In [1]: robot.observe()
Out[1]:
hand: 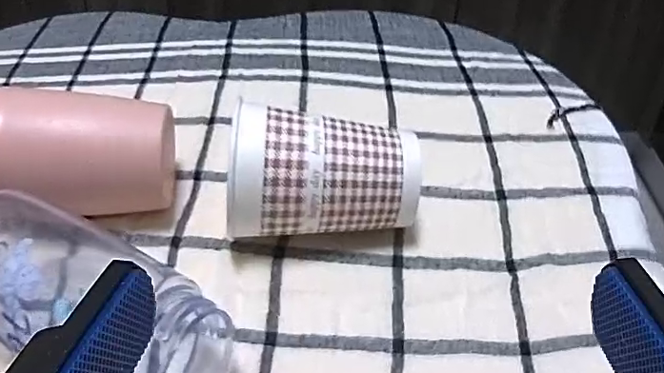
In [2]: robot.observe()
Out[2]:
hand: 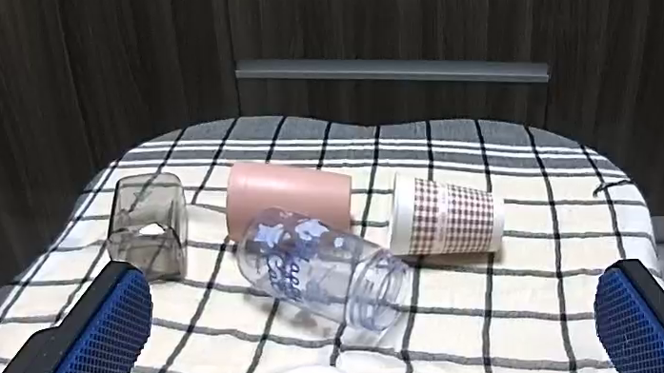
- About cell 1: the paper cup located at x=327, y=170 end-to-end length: 9.5 centimetres
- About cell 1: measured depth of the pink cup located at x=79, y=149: 27.4 centimetres
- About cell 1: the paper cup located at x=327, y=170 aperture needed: 6.0 centimetres
